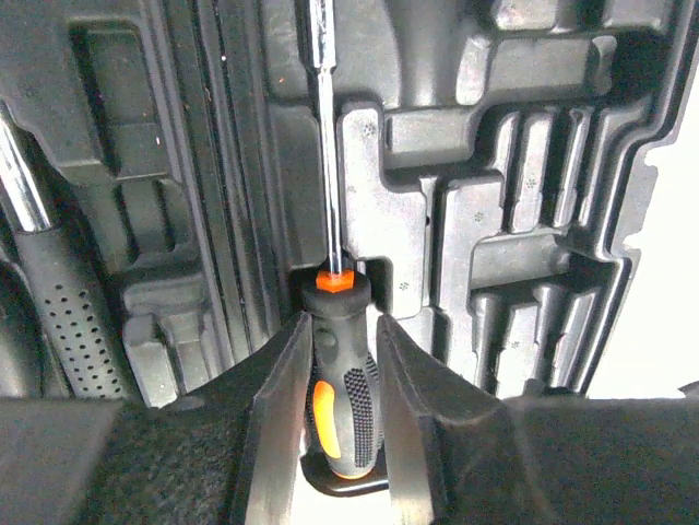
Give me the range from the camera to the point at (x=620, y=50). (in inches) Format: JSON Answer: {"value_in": 5.8}
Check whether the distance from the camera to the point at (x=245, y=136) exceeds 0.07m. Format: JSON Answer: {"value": true}
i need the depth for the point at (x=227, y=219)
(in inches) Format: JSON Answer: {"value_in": 4.8}
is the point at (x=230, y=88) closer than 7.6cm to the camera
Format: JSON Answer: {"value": false}
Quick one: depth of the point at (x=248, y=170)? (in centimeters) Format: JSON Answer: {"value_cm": 11.8}
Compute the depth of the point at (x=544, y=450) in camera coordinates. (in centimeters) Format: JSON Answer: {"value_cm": 3.1}
